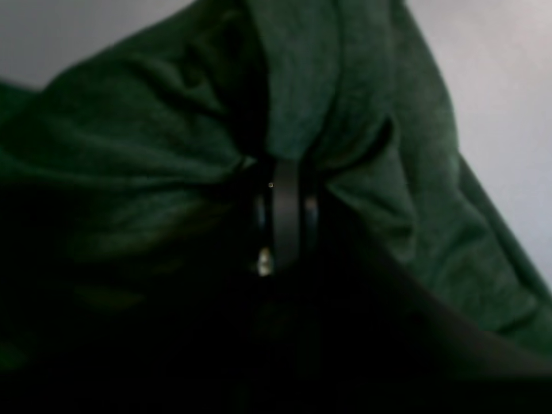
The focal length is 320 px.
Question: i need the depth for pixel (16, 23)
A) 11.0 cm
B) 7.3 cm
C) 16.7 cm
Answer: C

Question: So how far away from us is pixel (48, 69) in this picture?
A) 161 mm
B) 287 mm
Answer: A

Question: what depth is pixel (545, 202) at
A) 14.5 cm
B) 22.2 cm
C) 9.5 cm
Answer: C

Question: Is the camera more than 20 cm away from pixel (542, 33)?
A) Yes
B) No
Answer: B

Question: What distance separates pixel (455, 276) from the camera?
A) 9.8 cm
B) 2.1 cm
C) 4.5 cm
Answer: A

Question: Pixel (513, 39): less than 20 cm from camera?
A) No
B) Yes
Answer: B

